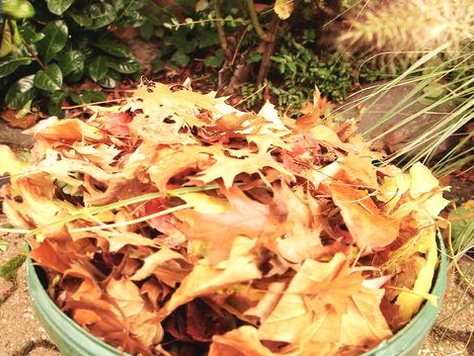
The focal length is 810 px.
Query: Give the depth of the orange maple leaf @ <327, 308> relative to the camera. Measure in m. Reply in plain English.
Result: It's 0.90 m away.
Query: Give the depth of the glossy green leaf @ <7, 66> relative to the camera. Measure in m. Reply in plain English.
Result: It's 1.81 m away.
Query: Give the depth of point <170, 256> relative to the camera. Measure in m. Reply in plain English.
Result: It's 0.90 m away.
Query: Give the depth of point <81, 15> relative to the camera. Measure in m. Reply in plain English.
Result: It's 1.87 m away.
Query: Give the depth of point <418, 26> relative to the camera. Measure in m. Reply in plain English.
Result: It's 1.28 m away.
